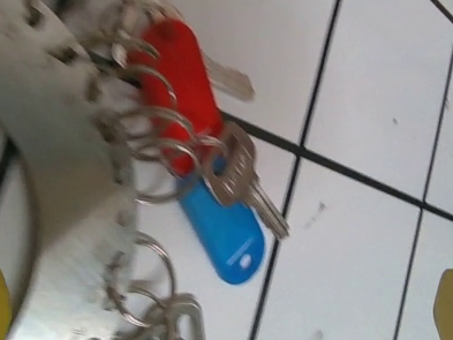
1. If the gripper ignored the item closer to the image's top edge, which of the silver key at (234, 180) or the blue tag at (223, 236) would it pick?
the blue tag
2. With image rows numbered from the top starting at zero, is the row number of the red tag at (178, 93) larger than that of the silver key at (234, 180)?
no
